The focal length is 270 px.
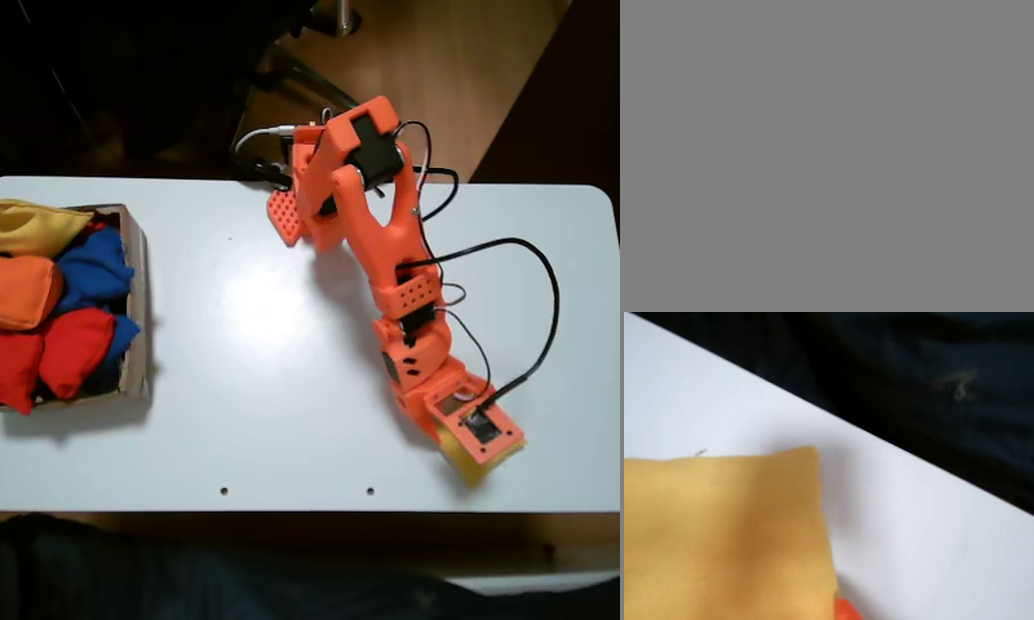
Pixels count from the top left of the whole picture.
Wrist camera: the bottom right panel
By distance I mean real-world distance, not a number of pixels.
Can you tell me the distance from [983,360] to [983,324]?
0.082ft

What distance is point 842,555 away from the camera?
4.90 inches

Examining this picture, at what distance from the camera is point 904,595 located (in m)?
0.122

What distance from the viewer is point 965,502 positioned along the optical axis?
148 millimetres

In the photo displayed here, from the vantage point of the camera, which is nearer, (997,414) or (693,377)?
(693,377)

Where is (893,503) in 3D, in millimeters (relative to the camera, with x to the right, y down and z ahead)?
(33, 19, 141)

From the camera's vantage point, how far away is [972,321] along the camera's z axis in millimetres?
209

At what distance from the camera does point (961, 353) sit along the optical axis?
0.716 ft

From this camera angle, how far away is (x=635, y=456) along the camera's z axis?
4.83 inches

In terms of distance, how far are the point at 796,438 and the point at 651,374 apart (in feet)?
0.285

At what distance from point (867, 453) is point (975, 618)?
91mm

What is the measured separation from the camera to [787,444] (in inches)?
5.63

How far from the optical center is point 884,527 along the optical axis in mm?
135

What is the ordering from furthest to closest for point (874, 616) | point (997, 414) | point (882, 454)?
point (997, 414)
point (882, 454)
point (874, 616)

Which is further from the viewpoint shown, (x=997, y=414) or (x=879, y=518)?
(x=997, y=414)

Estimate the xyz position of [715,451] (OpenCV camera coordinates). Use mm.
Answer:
(-56, -7, 132)

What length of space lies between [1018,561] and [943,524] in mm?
40

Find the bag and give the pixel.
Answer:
(713, 555)
